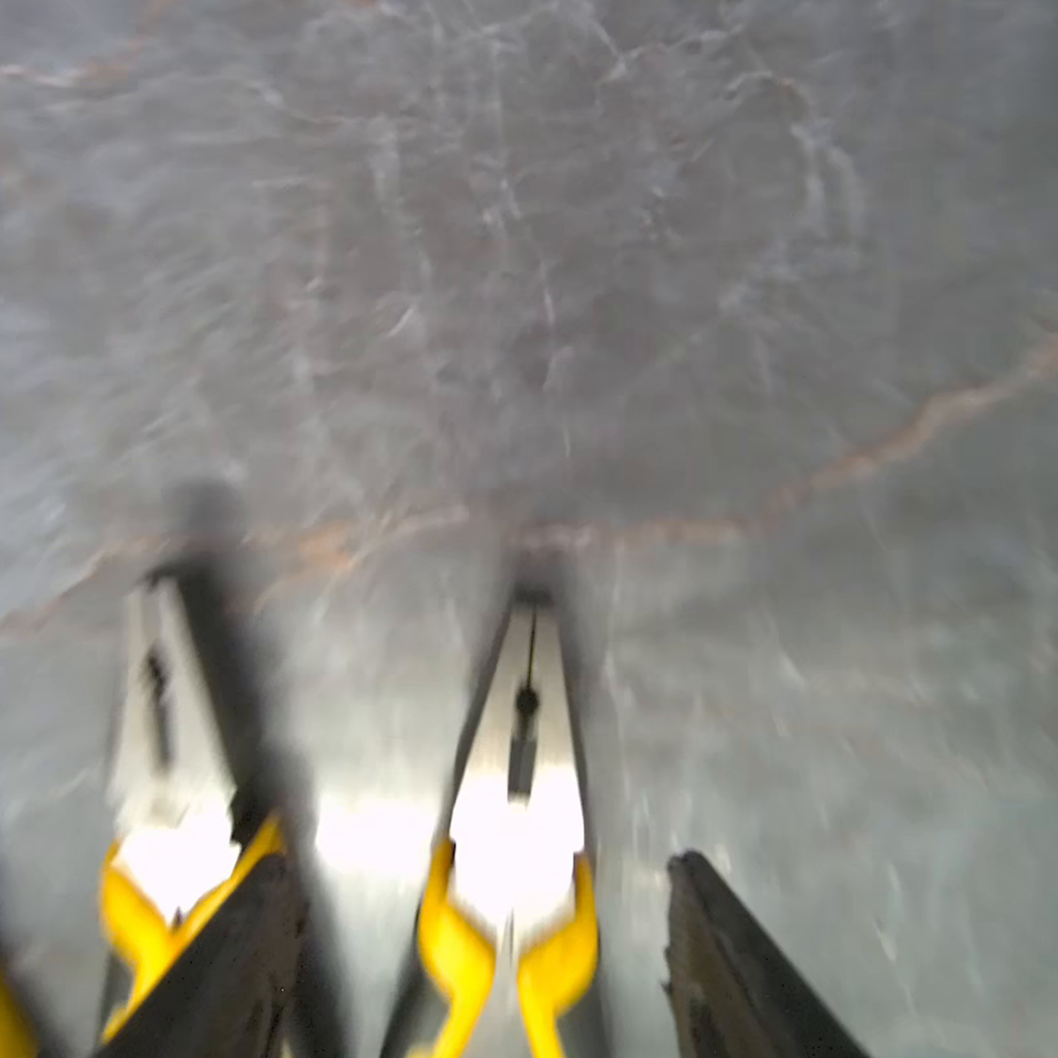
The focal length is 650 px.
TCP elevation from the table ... 3.6 centimeters
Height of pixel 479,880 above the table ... 1.6 centimeters
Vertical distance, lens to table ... 11.6 centimeters
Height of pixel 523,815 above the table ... 1.6 centimeters
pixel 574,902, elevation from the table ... 1.6 centimeters
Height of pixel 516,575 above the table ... 0.0 centimeters
